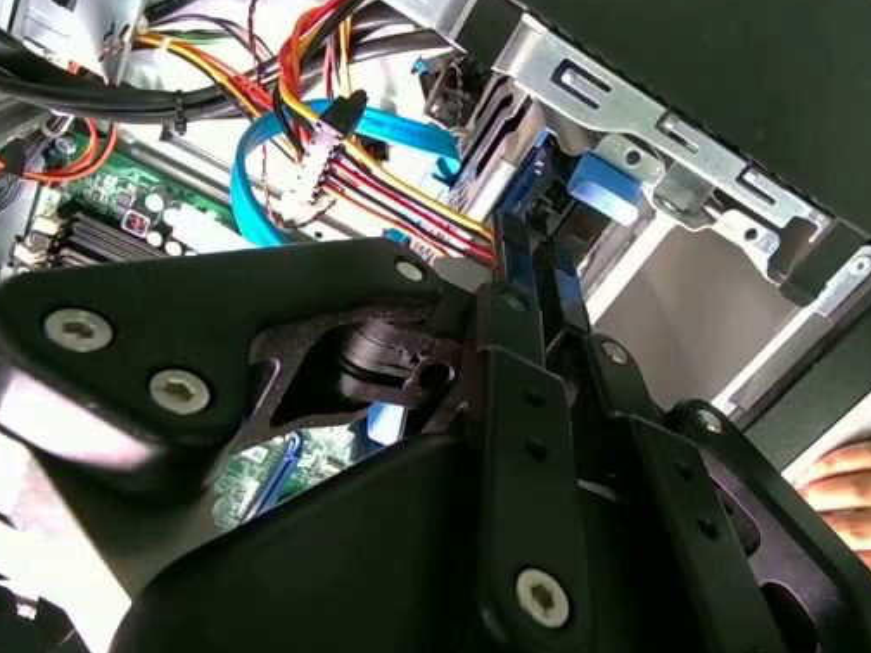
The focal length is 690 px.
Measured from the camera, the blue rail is 6.0 inches away.
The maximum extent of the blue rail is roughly 0.7 inches.
